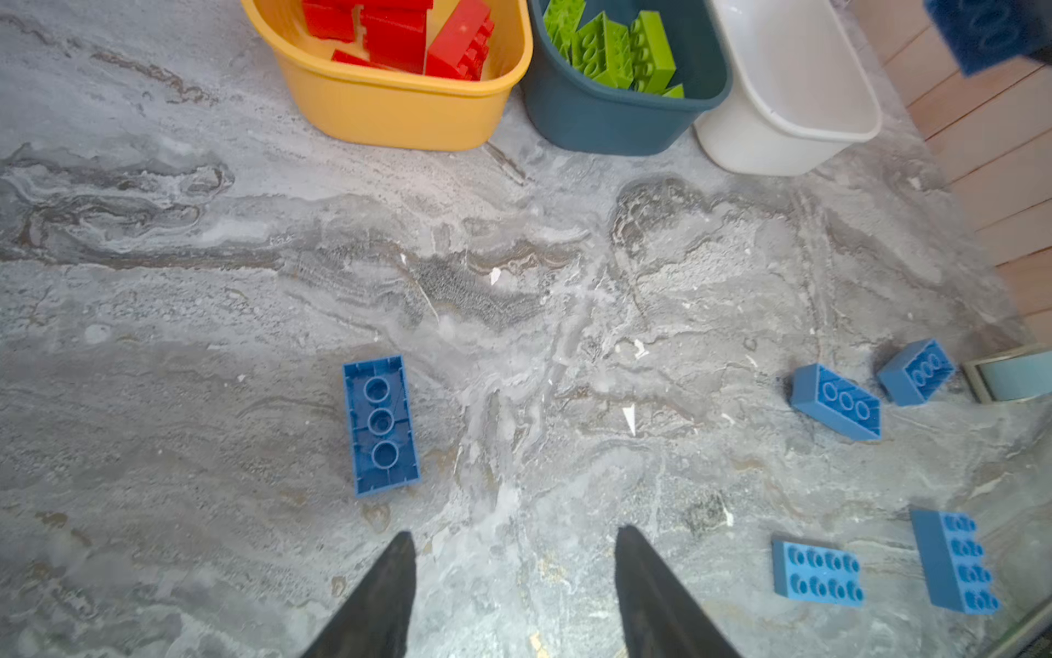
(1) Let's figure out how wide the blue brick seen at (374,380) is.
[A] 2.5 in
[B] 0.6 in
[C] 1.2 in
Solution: C
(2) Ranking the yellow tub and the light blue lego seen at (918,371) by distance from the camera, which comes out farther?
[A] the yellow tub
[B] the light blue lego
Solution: B
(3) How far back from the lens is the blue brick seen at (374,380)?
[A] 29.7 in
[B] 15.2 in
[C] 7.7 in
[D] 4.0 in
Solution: C
